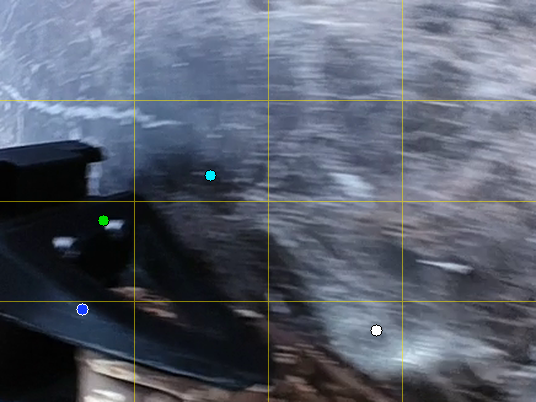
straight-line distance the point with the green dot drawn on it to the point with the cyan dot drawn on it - 3.7 cm.
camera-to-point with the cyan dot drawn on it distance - 13.4 cm.
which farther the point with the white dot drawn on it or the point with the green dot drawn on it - The point with the green dot drawn on it.
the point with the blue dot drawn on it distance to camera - 8.9 cm.
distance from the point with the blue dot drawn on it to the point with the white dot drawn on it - 7.1 cm.
